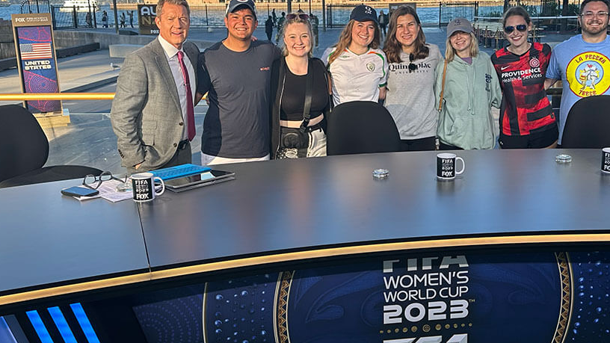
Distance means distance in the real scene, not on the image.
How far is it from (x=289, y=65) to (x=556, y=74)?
166cm

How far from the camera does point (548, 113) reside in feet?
11.8

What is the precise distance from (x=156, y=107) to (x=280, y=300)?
1487 millimetres

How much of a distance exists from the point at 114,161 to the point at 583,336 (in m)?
4.05

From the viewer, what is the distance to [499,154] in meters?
2.87

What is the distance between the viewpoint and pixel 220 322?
7.07 feet

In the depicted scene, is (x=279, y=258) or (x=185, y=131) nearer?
(x=279, y=258)

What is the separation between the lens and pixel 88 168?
3.85 meters

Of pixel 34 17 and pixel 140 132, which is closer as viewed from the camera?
pixel 140 132

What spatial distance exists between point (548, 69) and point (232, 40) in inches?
76.5

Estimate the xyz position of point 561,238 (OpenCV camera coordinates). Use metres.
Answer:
(0.79, 0.21, 1.82)

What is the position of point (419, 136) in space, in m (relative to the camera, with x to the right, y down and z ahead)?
(0.71, -0.22, 3.66)

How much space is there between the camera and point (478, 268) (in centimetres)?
219

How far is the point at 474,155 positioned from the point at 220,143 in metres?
1.43

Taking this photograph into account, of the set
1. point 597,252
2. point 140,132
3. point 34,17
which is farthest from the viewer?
point 34,17

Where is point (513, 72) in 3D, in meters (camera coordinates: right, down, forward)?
(1.27, -0.60, 3.60)

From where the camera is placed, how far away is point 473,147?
11.6 ft

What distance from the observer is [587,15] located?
3430 millimetres

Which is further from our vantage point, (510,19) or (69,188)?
(510,19)

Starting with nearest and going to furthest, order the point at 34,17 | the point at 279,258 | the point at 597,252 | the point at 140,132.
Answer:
the point at 279,258 → the point at 597,252 → the point at 140,132 → the point at 34,17

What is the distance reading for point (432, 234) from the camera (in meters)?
1.84

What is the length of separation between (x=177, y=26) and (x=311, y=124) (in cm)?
90

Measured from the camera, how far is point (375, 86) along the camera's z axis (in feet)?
11.8
